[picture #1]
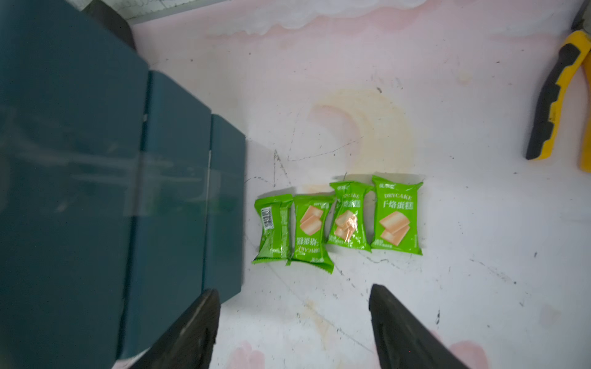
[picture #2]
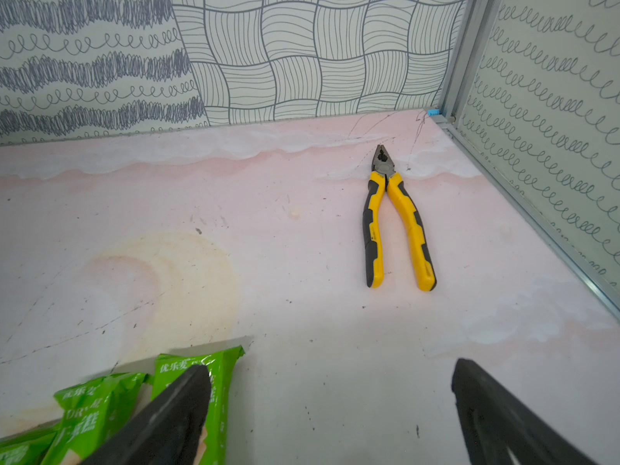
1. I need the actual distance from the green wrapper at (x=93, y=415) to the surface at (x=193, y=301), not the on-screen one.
Taking depth into account, the green wrapper at (x=93, y=415) and the surface at (x=193, y=301) are 7.8 cm apart.
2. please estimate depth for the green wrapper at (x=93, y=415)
The scene depth at the green wrapper at (x=93, y=415) is 13.7 cm.
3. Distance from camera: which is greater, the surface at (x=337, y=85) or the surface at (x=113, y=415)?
Looking at the surface at (x=337, y=85) and the surface at (x=113, y=415), the one further back is the surface at (x=337, y=85).
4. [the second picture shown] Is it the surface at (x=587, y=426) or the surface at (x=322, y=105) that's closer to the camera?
Of the surface at (x=587, y=426) and the surface at (x=322, y=105), the shallower in depth is the surface at (x=587, y=426).
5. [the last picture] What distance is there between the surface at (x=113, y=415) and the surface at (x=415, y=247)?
Straight-line distance, the surface at (x=113, y=415) to the surface at (x=415, y=247): 21.7 cm.
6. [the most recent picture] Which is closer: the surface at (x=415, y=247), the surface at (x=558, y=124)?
Between the surface at (x=415, y=247) and the surface at (x=558, y=124), the one closer to the camera is the surface at (x=415, y=247).
